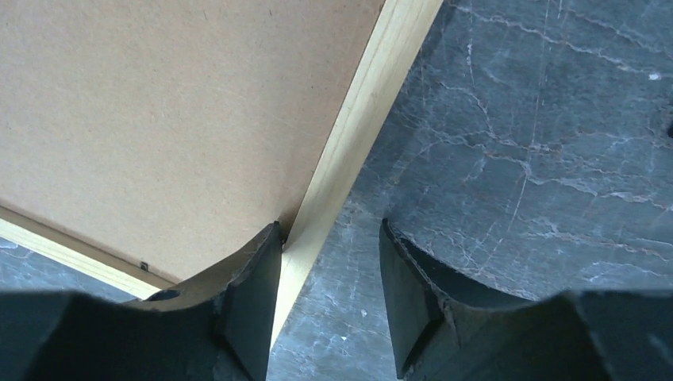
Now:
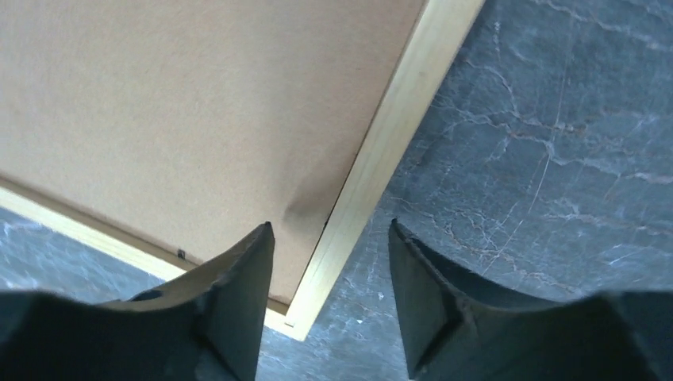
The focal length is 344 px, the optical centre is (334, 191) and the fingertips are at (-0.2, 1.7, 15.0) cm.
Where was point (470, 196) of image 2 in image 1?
[449, 215]
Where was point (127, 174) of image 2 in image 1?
[85, 186]
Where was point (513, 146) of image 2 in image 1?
[489, 166]
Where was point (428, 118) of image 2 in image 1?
[405, 139]
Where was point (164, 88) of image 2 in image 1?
[119, 101]
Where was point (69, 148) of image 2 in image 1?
[23, 159]
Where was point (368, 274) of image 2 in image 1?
[350, 292]
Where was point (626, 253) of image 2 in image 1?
[605, 270]
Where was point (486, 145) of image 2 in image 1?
[462, 165]
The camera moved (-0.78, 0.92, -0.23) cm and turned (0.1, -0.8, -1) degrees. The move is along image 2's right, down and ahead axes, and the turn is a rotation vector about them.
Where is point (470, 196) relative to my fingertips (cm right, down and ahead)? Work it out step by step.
Same point in image 1: (449, 215)
Lens distortion: small
Corrected for the turn = (449, 215) rotated by (-0.1, 0.8, 1) degrees = (454, 218)
Shift in y = 218 - 196 = 22 px
Pixels from centre = 218 - 191 = 27 px
Depth = (focal length * move down - pixels from centre * move ahead) / shift = (344 * 0.92 - 27 * (-0.23)) / 22 = (316.48 - (-6.21)) / 22 = 322.69 / 22 = 14.7 cm
Right of the camera = (x - centre x) * depth / focal length = (470 - 334) * 14.7 / 344 = 5.8 cm
Down from the camera = (y - centre y) * depth / focal length = (196 - 191) * 14.7 / 344 = 0.2 cm
Offset = (right, down, depth) - fingertips = (5.8, 0.2, 14.7) - (-0.2, 1.7, 15.0) = (6.0, -1.5, -0.3) cm
Is that point where the fingertips would close? no
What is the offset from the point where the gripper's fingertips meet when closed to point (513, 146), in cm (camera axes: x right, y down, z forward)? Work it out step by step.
Same point in image 1: (489, 166)
Lens distortion: small
Corrected for the turn = (489, 166) rotated by (-0.1, 0.8, 1) degrees = (495, 169)
Shift in y = 169 - 146 = 23 px
Pixels from centre = 169 - 191 = -22 px
Depth = (focal length * move down - pixels from centre * move ahead) / shift = (344 * 0.92 - (-22) * (-0.23)) / 23 = (316.48 - 5.06) / 23 = 311.42 / 23 = 13.5 cm
Right of the camera = (x - centre x) * depth / focal length = (513 - 334) * 13.5 / 344 = 7.0 cm
Down from the camera = (y - centre y) * depth / focal length = (146 - 191) * 13.5 / 344 = -1.8 cm
Offset = (right, down, depth) - fingertips = (7.0, -1.8, 13.5) - (-0.2, 1.7, 15.0) = (7.2, -3.5, -1.5) cm
Is that point where the fingertips would close? no
